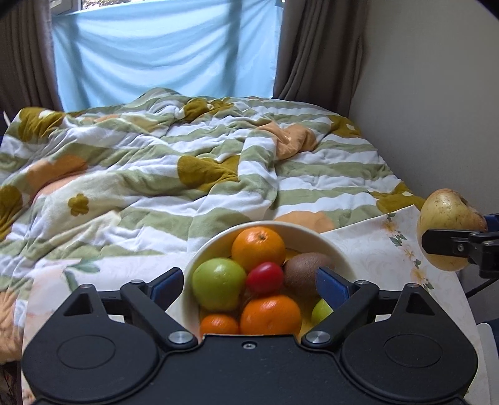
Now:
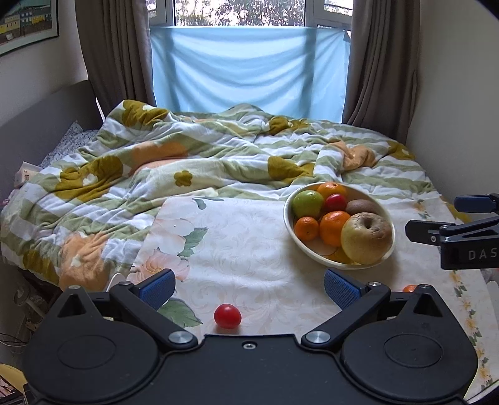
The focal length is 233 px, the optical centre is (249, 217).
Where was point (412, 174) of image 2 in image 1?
[362, 156]
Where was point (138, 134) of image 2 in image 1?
[35, 149]
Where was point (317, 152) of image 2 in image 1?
[242, 140]
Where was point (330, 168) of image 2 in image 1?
[260, 162]
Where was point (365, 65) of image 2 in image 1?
[300, 31]
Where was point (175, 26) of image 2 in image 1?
[81, 10]
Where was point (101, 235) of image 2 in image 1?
[9, 294]
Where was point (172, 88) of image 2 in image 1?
[80, 82]
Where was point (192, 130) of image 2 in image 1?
[88, 136]
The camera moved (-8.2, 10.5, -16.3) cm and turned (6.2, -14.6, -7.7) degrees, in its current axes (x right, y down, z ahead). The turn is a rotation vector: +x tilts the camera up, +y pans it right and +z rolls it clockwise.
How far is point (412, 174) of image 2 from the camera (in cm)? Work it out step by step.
Same point in image 1: (362, 156)
Lens distortion: too large to triangulate
Estimated depth ≈ 80.7 cm
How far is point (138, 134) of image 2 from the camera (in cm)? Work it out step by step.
Same point in image 1: (35, 149)
Lens distortion: too large to triangulate
Estimated depth ≈ 91.8 cm
